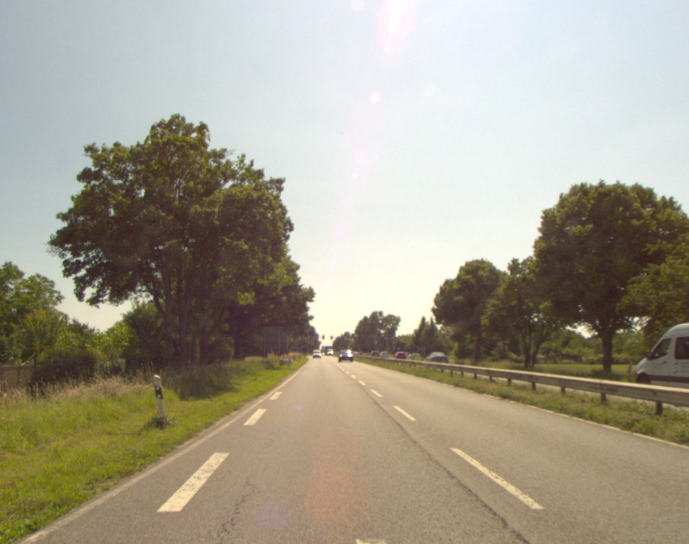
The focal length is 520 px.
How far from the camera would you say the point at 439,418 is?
39.1 ft

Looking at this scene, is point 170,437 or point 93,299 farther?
point 93,299

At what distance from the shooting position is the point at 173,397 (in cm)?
1510

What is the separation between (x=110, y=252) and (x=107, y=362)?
12.2m

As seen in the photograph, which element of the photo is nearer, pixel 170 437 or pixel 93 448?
pixel 93 448

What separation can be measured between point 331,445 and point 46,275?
5481cm

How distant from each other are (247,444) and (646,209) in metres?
40.2

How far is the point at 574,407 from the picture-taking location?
12180 mm

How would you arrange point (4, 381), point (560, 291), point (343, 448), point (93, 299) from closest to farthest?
1. point (343, 448)
2. point (4, 381)
3. point (93, 299)
4. point (560, 291)

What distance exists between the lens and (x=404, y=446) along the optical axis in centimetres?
856

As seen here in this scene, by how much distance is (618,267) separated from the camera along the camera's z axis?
35.0m

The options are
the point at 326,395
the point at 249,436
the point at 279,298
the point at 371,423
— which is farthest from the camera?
the point at 279,298

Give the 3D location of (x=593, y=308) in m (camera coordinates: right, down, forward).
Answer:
(17.52, 2.83, 38.32)

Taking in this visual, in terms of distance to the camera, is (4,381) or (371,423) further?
(4,381)

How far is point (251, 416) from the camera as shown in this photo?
12.9m

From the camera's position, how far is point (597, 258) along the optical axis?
35007mm

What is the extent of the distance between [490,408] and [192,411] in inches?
318

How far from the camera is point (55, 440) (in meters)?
8.68

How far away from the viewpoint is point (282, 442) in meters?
9.00

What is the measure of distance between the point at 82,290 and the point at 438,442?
2039 centimetres

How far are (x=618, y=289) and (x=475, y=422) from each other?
2939 cm

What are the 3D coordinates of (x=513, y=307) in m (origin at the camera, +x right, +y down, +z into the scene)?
(15.48, 3.48, 49.63)

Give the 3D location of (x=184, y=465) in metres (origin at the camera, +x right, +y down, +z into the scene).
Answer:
(-2.42, 2.88, 7.34)
